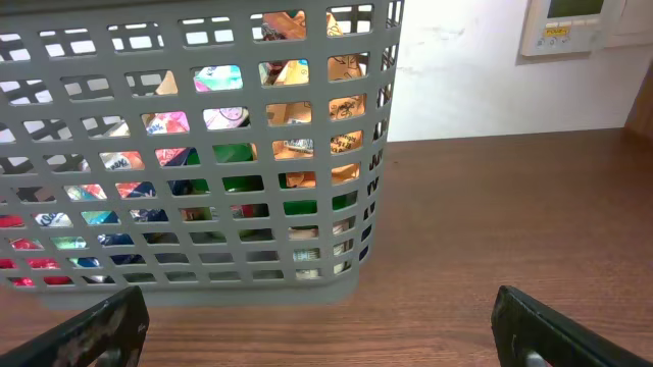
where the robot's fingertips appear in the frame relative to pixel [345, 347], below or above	above
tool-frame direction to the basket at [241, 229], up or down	down
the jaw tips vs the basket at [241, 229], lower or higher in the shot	lower
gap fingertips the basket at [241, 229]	16.2 cm
